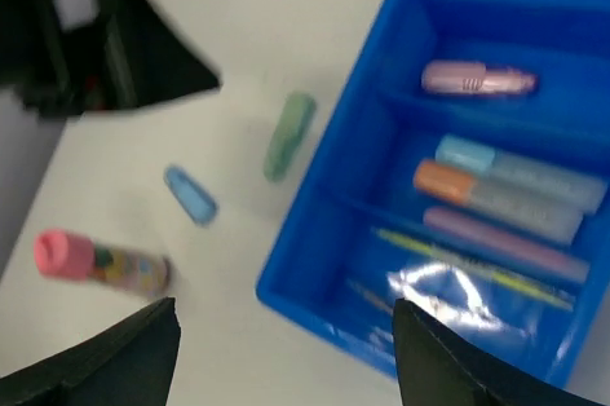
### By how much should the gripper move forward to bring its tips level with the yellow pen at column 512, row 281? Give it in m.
0.120 meters forward.

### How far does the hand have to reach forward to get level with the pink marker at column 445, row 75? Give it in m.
0.272 meters more.

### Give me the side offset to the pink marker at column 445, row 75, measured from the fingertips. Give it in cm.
Something like 11.4 centimeters to the right.

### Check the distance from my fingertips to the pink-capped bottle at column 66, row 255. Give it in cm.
Around 32.2 centimeters to the pink-capped bottle at column 66, row 255.

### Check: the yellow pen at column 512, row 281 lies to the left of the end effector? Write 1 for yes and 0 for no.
0

